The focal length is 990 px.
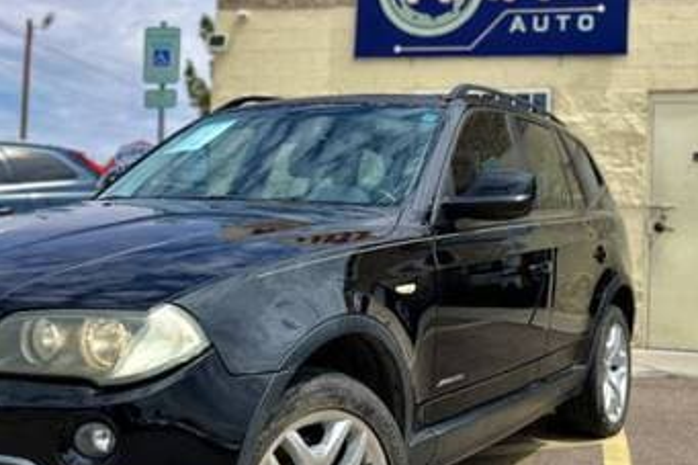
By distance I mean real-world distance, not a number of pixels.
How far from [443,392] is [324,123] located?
125 centimetres

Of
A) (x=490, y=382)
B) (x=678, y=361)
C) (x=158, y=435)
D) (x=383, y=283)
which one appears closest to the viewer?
(x=158, y=435)

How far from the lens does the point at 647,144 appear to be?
933 centimetres

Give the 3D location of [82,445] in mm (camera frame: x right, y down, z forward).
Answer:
(-613, 490, 2273)

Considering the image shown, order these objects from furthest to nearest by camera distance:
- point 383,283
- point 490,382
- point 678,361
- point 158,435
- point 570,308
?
point 678,361, point 570,308, point 490,382, point 383,283, point 158,435

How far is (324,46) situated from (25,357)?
8.15 m

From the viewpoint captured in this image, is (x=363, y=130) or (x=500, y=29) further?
(x=500, y=29)

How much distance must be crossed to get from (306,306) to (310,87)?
305 inches

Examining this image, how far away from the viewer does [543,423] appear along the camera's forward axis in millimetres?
5519

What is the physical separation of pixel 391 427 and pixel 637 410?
3909mm

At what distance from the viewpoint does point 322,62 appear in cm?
1016

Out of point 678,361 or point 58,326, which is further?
point 678,361

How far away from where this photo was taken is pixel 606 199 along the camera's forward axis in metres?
5.55

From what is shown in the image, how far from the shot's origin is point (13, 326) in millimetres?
2391

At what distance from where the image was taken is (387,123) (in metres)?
3.90

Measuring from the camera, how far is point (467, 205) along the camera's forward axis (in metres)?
3.42

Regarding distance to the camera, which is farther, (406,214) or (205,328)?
(406,214)

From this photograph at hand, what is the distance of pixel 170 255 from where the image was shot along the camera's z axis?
2699 mm

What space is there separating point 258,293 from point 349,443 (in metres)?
0.54

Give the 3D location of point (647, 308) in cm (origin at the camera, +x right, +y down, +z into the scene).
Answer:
(274, 69, 928)

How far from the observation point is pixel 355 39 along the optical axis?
1009 cm

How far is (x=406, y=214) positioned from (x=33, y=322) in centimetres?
141

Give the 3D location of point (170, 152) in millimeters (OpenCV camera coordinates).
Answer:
(-787, -352, 4348)
